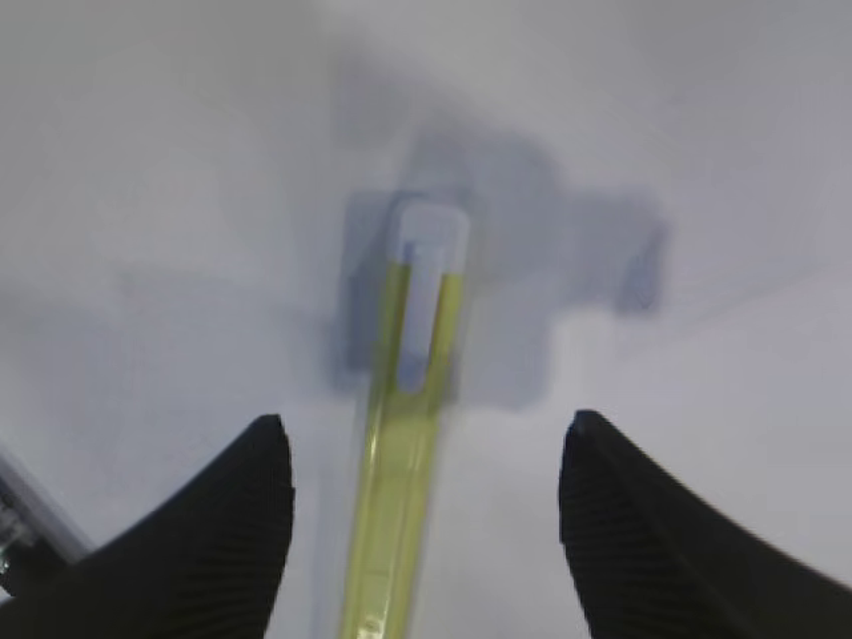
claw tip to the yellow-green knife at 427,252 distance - 3.3 centimetres.
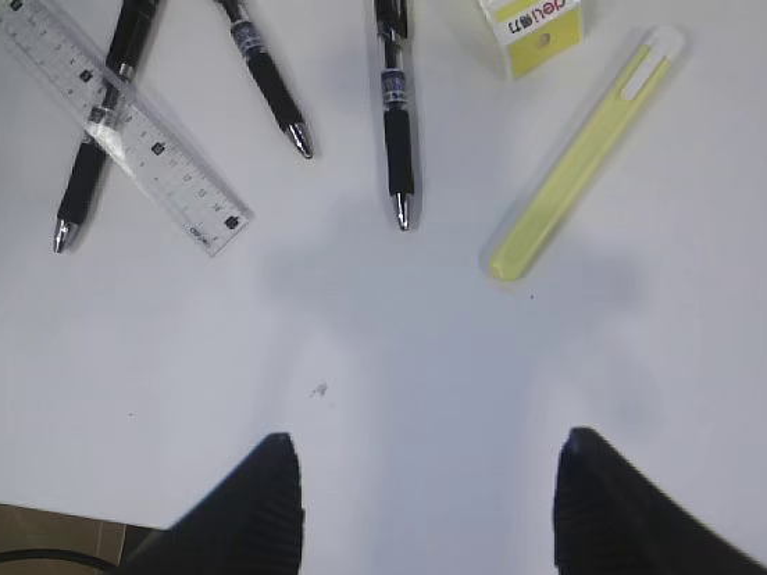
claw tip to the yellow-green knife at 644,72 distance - 22.8 centimetres.
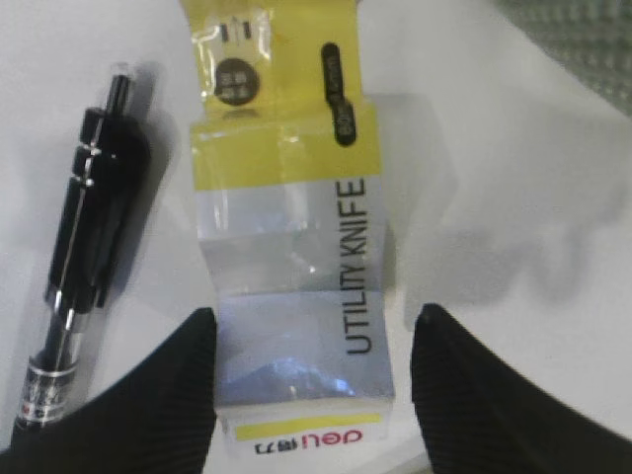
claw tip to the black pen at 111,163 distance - 6.0 centimetres.
